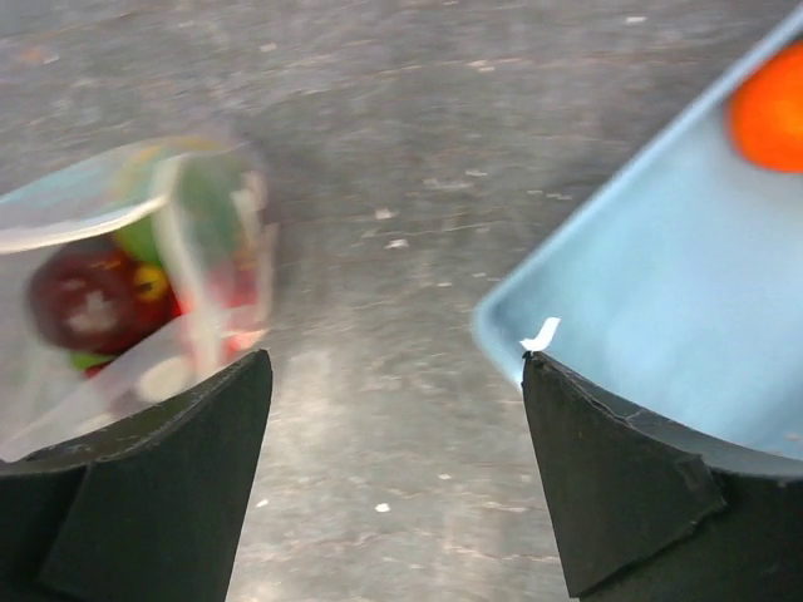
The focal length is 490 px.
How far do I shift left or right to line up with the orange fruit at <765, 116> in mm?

right: 216 millimetres

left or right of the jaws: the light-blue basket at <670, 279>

right

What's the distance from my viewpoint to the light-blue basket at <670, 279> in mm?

338 millimetres

